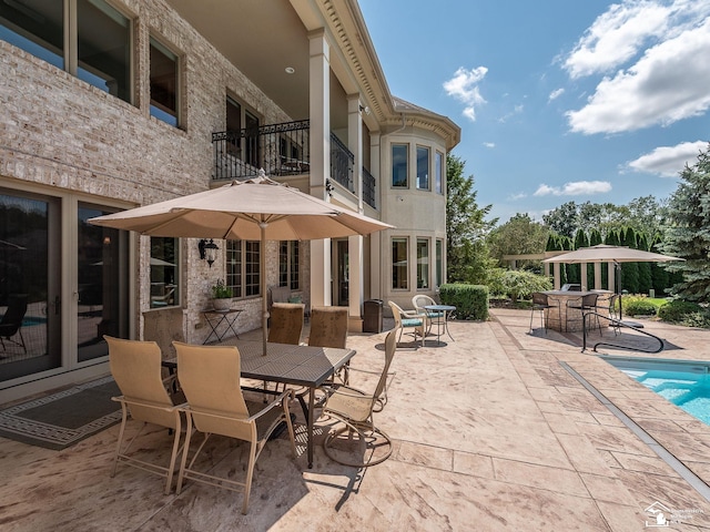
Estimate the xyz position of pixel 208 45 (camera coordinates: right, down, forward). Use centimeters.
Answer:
(-332, -498, 721)

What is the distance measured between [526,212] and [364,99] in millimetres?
34226

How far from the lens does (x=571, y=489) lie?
7.95 ft

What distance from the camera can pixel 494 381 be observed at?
482 centimetres

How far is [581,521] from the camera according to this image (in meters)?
2.10

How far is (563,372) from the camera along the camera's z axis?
5246mm

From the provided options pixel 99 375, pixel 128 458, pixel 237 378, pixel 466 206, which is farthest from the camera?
pixel 466 206

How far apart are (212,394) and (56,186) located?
4242 millimetres

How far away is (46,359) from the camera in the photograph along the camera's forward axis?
447 cm

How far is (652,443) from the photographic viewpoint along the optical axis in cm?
310

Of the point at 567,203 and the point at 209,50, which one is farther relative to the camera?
the point at 567,203

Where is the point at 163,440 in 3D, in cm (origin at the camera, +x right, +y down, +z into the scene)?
(-189, 172, 315)

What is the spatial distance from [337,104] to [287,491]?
1009 centimetres

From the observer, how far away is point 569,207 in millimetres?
53188

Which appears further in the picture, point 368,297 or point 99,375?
point 368,297

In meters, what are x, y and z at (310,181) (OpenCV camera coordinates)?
(-0.92, -1.74, 6.53)

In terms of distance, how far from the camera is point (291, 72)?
8297 millimetres

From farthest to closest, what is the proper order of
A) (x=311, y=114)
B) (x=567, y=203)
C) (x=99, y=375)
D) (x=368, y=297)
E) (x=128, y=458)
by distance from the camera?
(x=567, y=203) > (x=368, y=297) > (x=311, y=114) > (x=99, y=375) > (x=128, y=458)

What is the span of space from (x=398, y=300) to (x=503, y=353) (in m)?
5.08

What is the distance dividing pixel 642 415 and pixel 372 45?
830 cm

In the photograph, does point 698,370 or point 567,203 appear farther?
point 567,203

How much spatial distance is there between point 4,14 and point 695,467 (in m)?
9.00

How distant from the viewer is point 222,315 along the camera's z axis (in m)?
7.05
